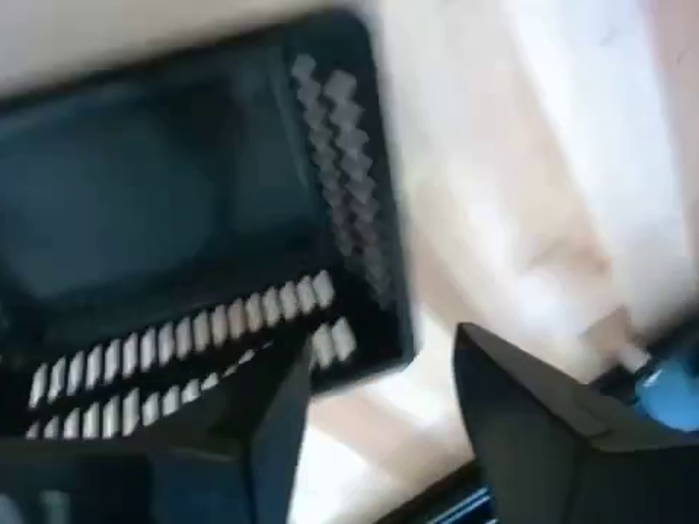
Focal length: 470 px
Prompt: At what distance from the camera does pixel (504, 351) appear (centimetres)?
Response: 8.8 centimetres

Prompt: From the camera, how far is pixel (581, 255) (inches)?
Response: 9.7 inches

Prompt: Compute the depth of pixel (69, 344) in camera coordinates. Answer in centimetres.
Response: 17.5 centimetres

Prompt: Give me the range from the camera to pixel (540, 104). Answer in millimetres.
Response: 183 millimetres

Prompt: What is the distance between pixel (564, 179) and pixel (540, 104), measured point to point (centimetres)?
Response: 4.3 centimetres

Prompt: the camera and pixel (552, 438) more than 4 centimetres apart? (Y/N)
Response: Y

